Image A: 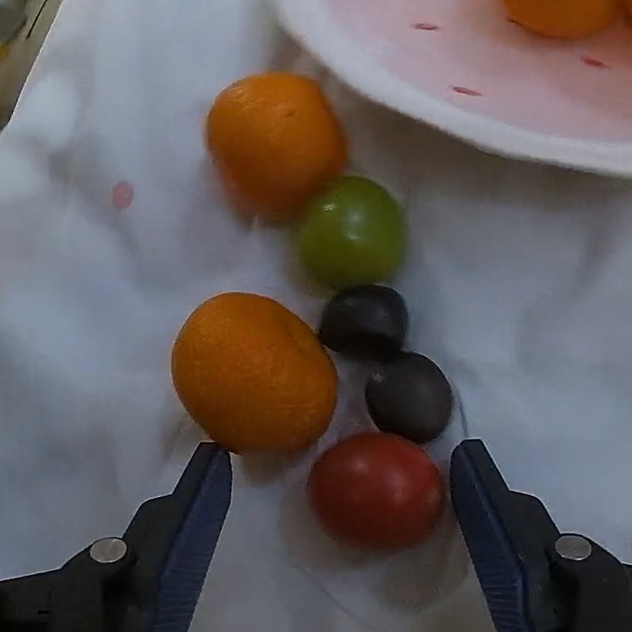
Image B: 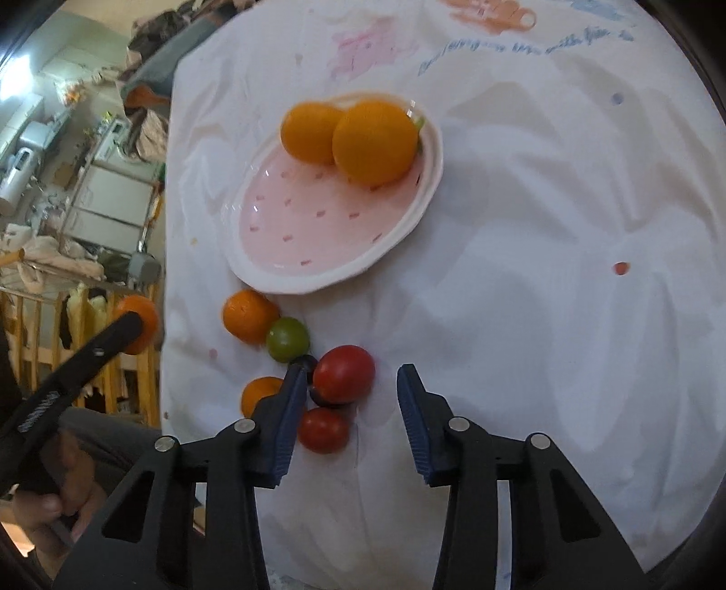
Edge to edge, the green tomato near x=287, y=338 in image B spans 3.2 cm.
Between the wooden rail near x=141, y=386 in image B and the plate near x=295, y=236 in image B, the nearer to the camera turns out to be the plate.
